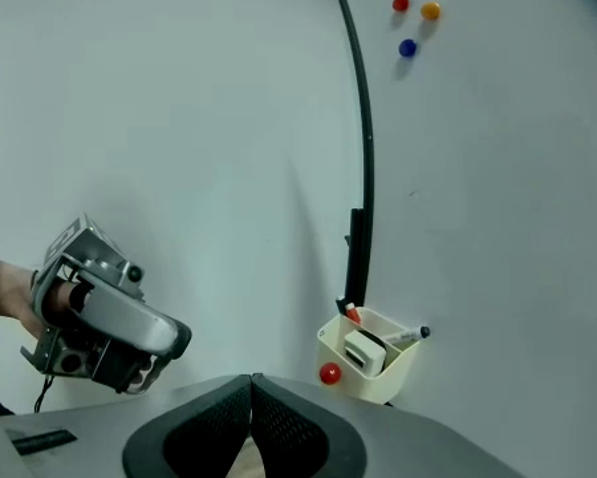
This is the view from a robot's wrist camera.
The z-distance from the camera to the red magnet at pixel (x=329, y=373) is 0.23 m.
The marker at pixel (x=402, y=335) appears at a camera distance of 0.26 m.
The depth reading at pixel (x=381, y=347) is 0.21 m.
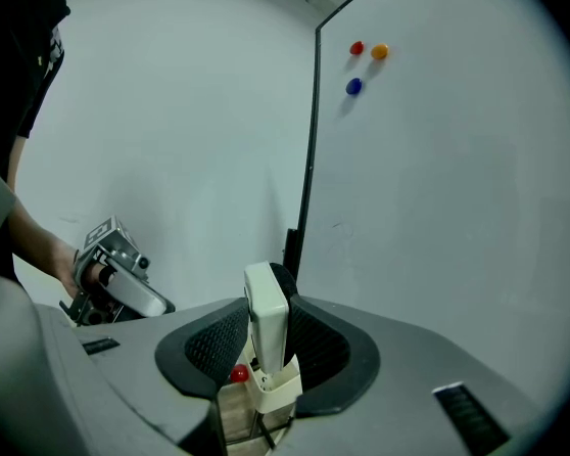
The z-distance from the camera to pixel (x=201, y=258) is 0.60 m.
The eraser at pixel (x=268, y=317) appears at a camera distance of 0.10 m.
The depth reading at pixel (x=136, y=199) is 0.43 m.
